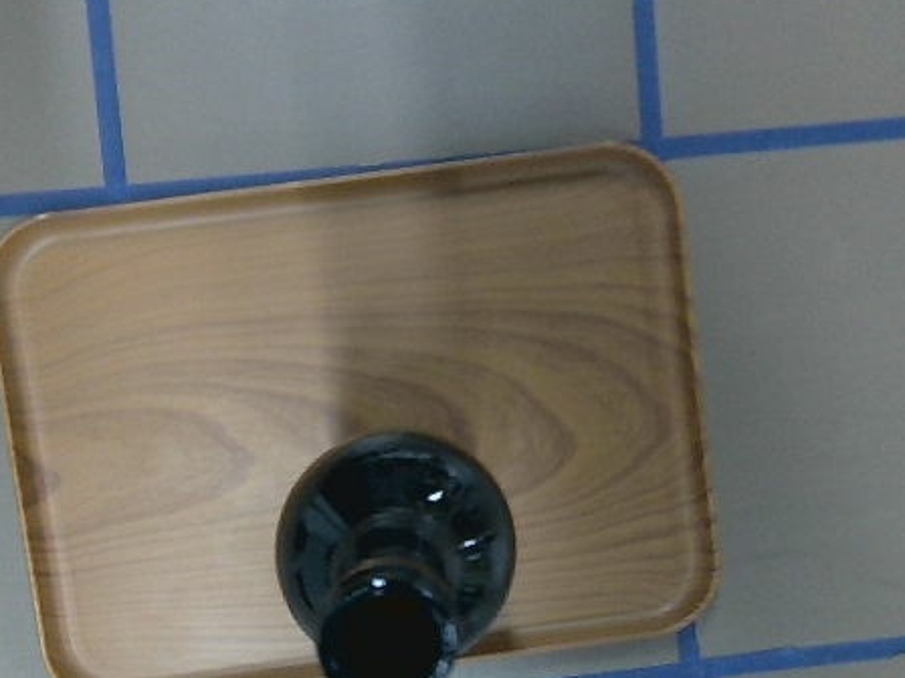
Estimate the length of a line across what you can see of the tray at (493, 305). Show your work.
True size ≈ 31.2 cm
Edges: (14, 470), (693, 381)
Size in the image = √((693 - 14)² + (470 - 381)²) = 685 px
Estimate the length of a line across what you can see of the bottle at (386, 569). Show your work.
True size ≈ 7.7 cm
Edges: (297, 619), (506, 504)
Size in the image = √((506 - 297)² + (619 - 504)²) = 239 px
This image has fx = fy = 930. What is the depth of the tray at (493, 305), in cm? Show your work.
Distance from the camera = focal length × true size / size in the image = 930 × 31.2 / 685 = 42.4 cm
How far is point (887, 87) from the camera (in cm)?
42.9
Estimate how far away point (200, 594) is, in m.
0.431
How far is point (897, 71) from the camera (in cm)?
42.8
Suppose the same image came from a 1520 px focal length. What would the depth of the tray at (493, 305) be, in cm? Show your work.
Distance from the camera = focal length × true size / size in the image = 1520 × 31.2 / 685 = 69.2 cm
